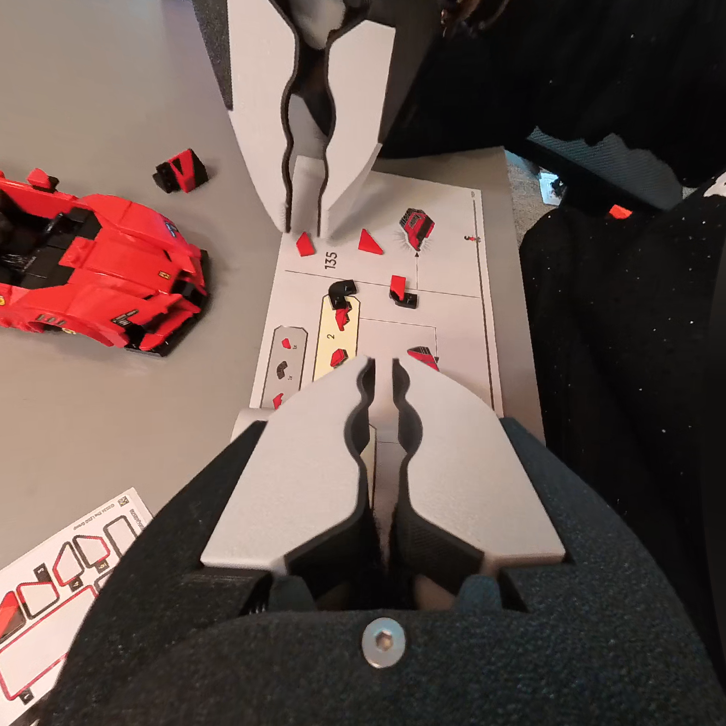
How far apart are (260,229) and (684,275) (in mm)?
228

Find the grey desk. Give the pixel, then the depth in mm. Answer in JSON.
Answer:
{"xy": [62, 62], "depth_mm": 262}

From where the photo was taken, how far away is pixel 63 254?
0.173 metres

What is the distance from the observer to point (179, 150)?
0.797 ft

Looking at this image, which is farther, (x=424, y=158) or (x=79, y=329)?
(x=424, y=158)

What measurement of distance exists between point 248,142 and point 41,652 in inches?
8.49

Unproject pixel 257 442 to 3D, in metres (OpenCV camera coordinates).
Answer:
(-0.025, 0.020, 0.090)

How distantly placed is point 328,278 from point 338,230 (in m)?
0.037

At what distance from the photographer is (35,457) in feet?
0.517

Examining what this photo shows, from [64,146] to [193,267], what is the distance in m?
0.127

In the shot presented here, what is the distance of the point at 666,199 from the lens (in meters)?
0.366

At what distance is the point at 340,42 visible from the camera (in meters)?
0.165

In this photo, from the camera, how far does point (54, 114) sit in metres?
0.241

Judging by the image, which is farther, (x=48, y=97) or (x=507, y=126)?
(x=507, y=126)

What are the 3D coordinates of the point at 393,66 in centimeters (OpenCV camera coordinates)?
(1.4, -12.8, 16.9)

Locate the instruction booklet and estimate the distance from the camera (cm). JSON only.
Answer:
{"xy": [449, 325], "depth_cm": 21.0}

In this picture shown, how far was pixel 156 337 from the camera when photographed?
0.585 ft

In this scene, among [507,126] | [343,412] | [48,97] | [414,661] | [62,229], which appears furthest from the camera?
[507,126]

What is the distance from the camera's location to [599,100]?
264 mm
